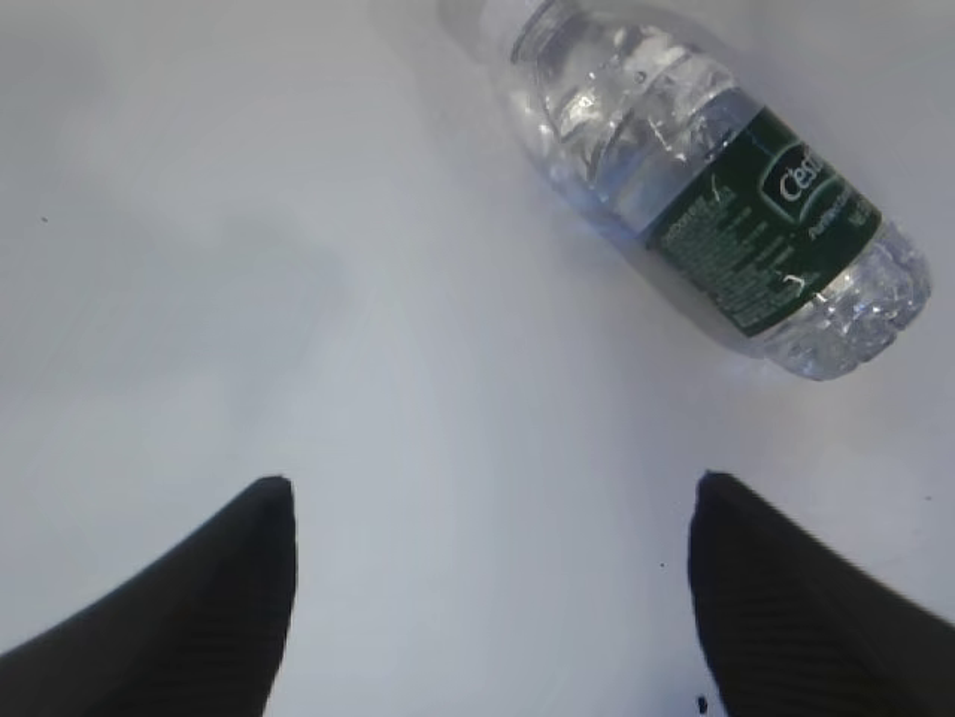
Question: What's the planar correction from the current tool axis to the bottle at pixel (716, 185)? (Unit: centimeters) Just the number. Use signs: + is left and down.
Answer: [-7, -3]

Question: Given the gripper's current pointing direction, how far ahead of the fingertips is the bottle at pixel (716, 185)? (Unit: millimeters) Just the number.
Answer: 134

